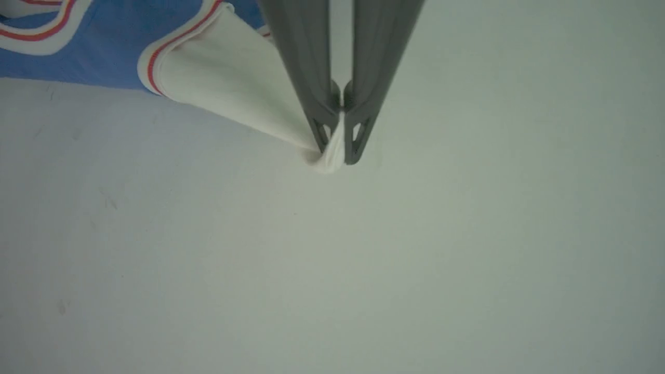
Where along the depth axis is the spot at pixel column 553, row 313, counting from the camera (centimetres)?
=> 17.7
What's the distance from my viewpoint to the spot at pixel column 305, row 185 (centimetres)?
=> 22.0
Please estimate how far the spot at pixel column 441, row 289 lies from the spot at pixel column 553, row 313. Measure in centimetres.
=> 8.0
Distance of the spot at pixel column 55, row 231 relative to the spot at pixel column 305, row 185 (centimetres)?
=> 23.4
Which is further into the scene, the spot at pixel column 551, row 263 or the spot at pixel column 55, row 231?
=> spot at pixel column 55, row 231
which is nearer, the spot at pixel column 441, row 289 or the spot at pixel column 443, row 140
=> spot at pixel column 441, row 289
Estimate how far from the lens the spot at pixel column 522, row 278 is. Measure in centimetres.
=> 18.6
